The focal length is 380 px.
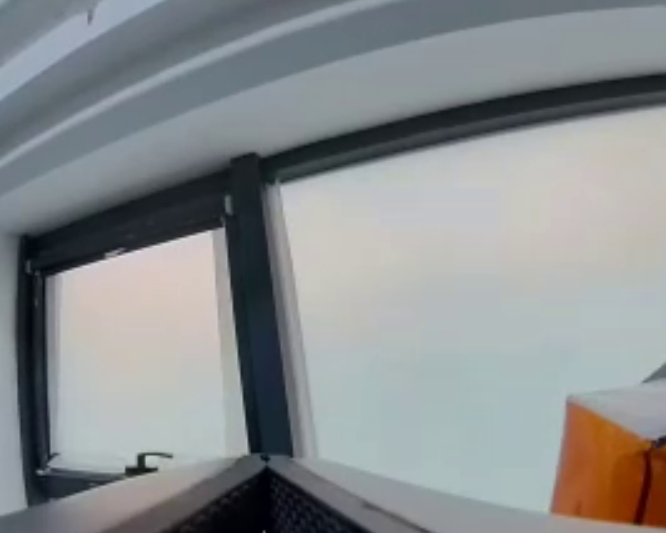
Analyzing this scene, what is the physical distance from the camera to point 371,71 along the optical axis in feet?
2.50

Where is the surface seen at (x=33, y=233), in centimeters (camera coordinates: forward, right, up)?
(111.4, -108.3, 12.6)

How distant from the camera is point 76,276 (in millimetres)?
1094

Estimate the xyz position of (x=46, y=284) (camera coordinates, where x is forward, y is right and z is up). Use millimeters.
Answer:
(1102, -1008, -61)

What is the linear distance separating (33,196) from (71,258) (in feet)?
0.83

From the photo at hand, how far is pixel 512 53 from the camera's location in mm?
769

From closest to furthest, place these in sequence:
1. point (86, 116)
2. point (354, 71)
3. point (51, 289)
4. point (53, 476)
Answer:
point (354, 71) → point (86, 116) → point (53, 476) → point (51, 289)

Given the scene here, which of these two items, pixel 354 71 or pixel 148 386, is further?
pixel 148 386

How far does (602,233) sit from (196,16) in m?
1.12

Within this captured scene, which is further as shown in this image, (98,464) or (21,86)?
(98,464)

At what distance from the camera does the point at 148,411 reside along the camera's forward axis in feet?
3.19

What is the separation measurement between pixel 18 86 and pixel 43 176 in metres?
0.27

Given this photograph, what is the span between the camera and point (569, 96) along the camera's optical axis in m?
0.93

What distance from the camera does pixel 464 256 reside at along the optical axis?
37.03 inches

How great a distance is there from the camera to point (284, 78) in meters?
0.73

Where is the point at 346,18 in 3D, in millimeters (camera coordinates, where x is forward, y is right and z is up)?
(747, 46, 537)

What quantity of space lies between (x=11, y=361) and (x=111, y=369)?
1.315 ft

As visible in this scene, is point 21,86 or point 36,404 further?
point 36,404

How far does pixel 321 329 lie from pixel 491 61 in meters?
0.76

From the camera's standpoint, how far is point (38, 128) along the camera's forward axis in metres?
0.87

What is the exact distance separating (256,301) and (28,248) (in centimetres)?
94.7

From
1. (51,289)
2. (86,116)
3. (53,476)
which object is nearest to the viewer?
(86,116)

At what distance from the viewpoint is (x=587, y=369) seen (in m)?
0.84
